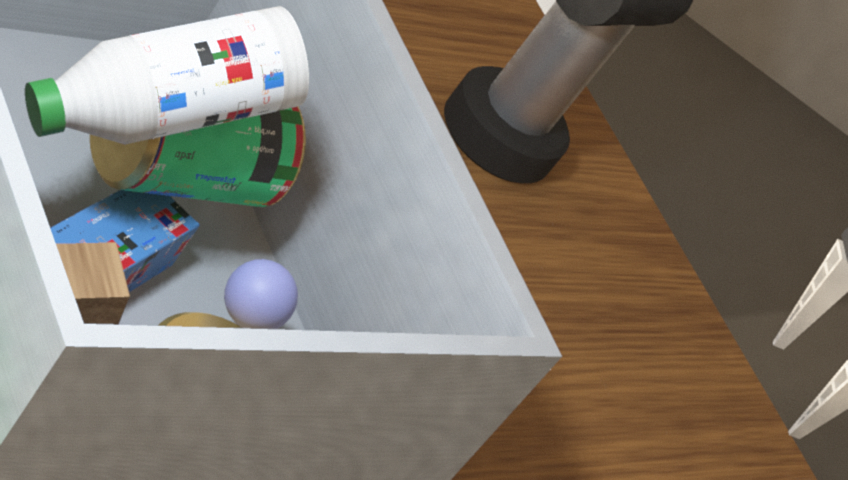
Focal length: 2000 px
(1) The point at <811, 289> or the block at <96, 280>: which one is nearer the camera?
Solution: The block at <96, 280> is in front.
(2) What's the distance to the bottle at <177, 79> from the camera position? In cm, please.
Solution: Approximately 107.9 cm.
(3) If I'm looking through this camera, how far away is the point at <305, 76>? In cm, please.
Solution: Around 111.2 cm.
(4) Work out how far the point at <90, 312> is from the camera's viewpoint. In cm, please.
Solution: 107.3 cm or so.
